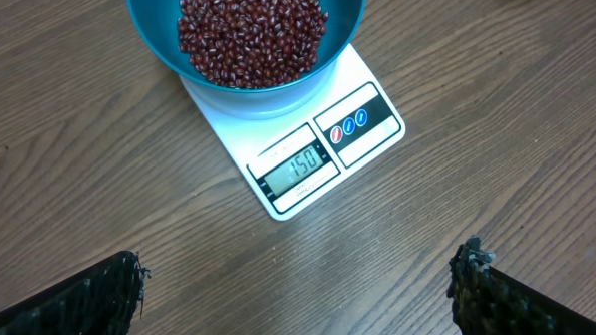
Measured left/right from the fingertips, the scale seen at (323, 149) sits 0.021 m to the right.
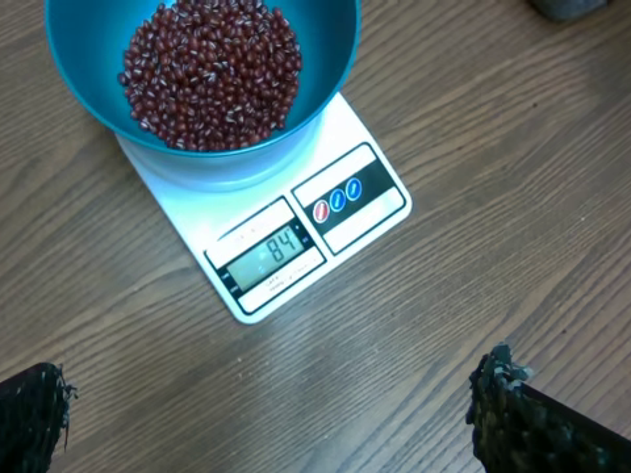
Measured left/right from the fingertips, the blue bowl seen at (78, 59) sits 0.108 m to the left.
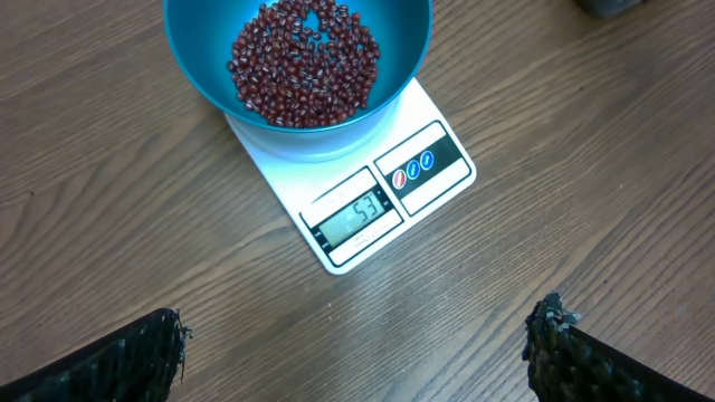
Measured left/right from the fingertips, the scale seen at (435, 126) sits 0.064 m to the right.
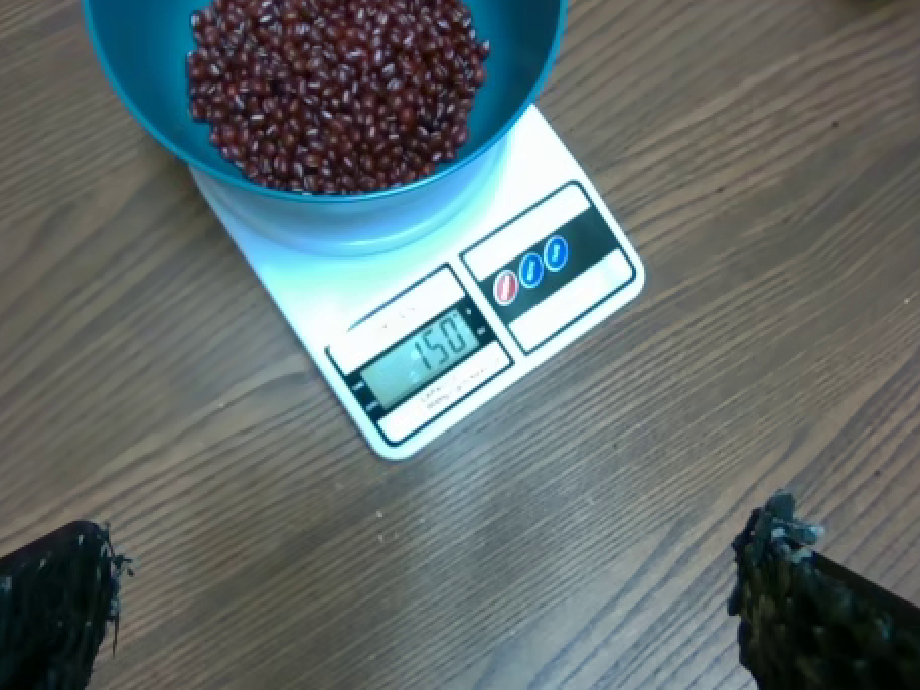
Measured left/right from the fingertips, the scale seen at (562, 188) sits 0.060 m to the right.
